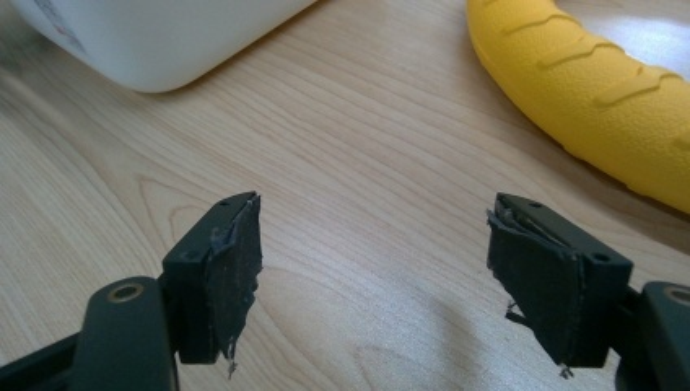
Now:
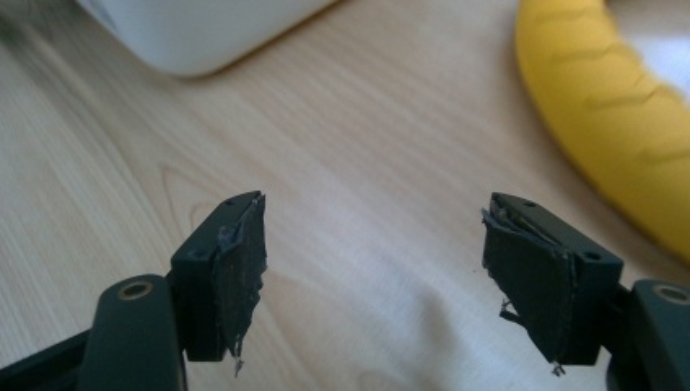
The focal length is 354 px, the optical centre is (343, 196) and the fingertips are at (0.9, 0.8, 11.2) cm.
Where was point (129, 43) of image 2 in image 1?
[98, 66]
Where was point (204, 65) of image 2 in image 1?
[176, 80]
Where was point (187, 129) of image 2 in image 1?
[162, 141]
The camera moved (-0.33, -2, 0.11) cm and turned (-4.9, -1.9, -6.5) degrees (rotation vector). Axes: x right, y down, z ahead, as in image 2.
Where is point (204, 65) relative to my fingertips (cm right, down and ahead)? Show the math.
In image 1: (176, 80)
Lens distortion: small
With the camera's turn undone = (176, 80) rotated by (4.9, 1.9, 6.5) degrees = (201, 29)
Disparity in y = 29 - 65 = -36 px
Pixels from centre = 29 - 196 = -167 px
Depth = (focal length * move down - pixels from centre * move ahead) / disparity = (354 * (-2) - (-167) * 0.11) / (-36) = (-708 - (-18.37)) / (-36) = -689.63 / (-36) = 19.2 cm
Right of the camera = (x - centre x) * depth / focal length = (204 - 343) * 19.2 / 354 = -7.5 cm
Down from the camera = (y - centre y) * depth / focal length = (65 - 196) * 19.2 / 354 = -7.1 cm
From the fingertips = (right, down, depth) - fingertips = (-7.5, -7.1, 19.2) - (0.9, 0.8, 11.2) = (-8.4, -7.9, 8.0) cm
If I closed now, would that point be between the fingertips? no
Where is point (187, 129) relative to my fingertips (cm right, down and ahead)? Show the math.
In image 1: (162, 141)
Lens distortion: small
With the camera's turn undone = (162, 141) rotated by (4.9, 1.9, 6.5) degrees = (182, 91)
Disparity in y = 91 - 129 = -38 px
Pixels from centre = 91 - 196 = -105 px
Depth = (focal length * move down - pixels from centre * move ahead) / disparity = (354 * (-2) - (-105) * 0.11) / (-38) = (-708 - (-11.55)) / (-38) = -696.45 / (-38) = 18.3 cm
Right of the camera = (x - centre x) * depth / focal length = (187 - 343) * 18.3 / 354 = -8.1 cm
Down from the camera = (y - centre y) * depth / focal length = (129 - 196) * 18.3 / 354 = -3.5 cm
From the fingertips = (right, down, depth) - fingertips = (-8.1, -3.5, 18.3) - (0.9, 0.8, 11.2) = (-9.0, -4.3, 7.1) cm
If I closed now, would that point be between the fingertips? no
